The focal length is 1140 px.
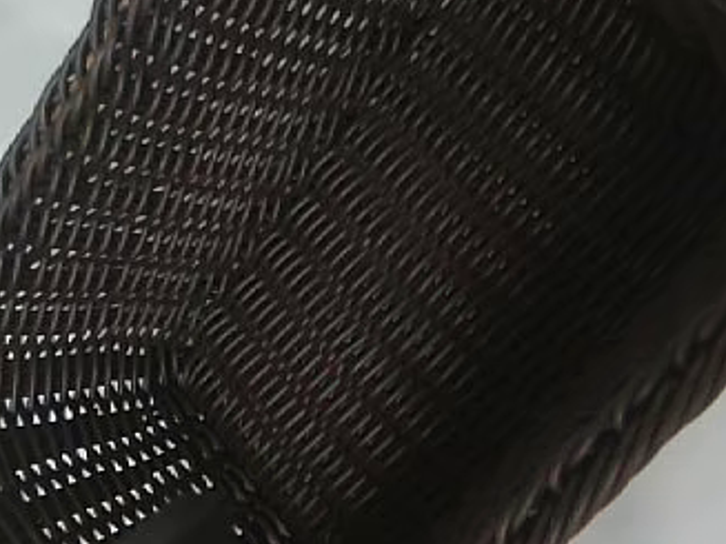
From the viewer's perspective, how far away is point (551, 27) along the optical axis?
34.3 centimetres

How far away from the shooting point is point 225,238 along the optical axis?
38.6 cm

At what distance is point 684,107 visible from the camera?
320 mm

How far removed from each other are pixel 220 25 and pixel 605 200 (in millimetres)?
122

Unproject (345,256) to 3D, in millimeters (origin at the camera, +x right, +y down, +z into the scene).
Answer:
(-6, -5, 383)

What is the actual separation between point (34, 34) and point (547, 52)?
0.226 meters

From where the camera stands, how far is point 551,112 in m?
0.343

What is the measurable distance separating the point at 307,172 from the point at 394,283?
0.048m

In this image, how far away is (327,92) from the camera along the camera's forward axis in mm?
372

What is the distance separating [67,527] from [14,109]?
7.42 inches

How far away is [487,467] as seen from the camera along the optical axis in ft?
1.153

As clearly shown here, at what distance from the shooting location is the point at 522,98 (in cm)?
34.8

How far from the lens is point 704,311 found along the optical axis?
21.9 centimetres

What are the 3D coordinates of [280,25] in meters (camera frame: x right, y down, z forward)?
(-0.024, -0.074, 0.346)

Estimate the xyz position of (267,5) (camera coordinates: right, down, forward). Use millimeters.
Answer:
(-27, -78, 339)

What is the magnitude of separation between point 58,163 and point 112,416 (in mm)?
98

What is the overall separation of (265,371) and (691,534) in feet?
0.507

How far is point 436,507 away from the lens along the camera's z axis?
362 mm
